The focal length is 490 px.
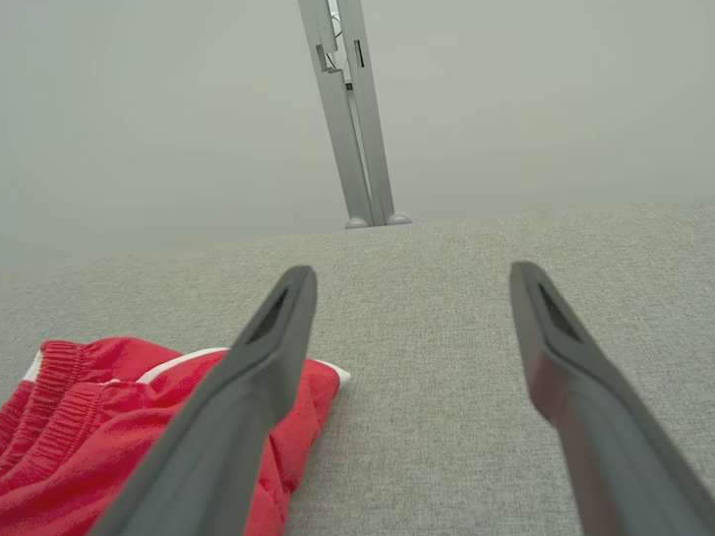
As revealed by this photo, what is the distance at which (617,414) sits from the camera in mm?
70

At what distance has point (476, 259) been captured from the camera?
0.364 metres

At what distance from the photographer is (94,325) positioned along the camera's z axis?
15.15 inches

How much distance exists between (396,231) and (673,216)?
23.0 cm

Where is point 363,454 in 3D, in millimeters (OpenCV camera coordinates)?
(3, 89, 237)

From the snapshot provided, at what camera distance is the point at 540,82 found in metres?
0.615

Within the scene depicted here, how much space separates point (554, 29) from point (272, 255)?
0.456m

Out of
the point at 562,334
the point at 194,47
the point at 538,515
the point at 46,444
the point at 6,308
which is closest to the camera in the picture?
the point at 562,334

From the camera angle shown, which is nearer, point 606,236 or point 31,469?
point 31,469

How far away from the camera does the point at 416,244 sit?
403 mm

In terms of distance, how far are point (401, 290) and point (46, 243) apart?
0.830 meters

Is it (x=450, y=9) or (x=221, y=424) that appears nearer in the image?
(x=221, y=424)

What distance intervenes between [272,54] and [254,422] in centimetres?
67.0

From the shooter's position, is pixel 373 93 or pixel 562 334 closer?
pixel 562 334

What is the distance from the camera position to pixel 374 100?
0.672m

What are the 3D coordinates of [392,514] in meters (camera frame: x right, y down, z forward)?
(0.015, 0.105, 0.211)

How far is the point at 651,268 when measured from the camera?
0.316 m

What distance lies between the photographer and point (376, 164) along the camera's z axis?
0.723 meters

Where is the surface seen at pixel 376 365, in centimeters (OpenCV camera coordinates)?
(1.1, 5.6, 28.5)

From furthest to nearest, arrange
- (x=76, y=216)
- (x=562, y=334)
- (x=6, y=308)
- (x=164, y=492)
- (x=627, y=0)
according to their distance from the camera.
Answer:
(x=76, y=216) > (x=627, y=0) > (x=6, y=308) > (x=562, y=334) > (x=164, y=492)

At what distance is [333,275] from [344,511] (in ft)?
0.632

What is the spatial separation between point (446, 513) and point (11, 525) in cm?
16.0

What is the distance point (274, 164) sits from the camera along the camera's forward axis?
75.0 centimetres
